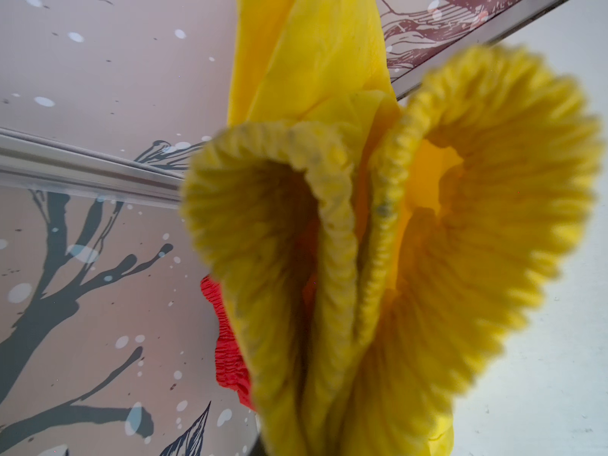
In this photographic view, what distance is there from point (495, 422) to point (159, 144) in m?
0.485

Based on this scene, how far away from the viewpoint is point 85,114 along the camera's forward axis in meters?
0.293

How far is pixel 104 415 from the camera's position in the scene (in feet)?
1.025

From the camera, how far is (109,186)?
370mm

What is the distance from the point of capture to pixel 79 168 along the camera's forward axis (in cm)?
34.0

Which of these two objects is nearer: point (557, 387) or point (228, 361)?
point (557, 387)

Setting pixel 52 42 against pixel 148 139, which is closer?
pixel 52 42

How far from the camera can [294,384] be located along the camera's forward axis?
0.071m

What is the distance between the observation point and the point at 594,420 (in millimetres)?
196

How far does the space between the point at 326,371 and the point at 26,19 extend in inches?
12.48

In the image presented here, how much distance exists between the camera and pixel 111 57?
0.801ft

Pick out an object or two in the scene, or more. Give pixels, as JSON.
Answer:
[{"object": "yellow shorts", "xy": [466, 237]}]

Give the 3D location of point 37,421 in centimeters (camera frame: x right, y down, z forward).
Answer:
(-26.4, 17.9, 27.4)

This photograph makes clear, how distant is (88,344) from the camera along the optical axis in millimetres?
319

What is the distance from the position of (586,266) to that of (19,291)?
0.545 m

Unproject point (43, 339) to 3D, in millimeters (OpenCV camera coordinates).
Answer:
(-278, 111, 293)

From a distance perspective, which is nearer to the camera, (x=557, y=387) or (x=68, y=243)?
(x=557, y=387)

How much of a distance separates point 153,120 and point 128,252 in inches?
7.00
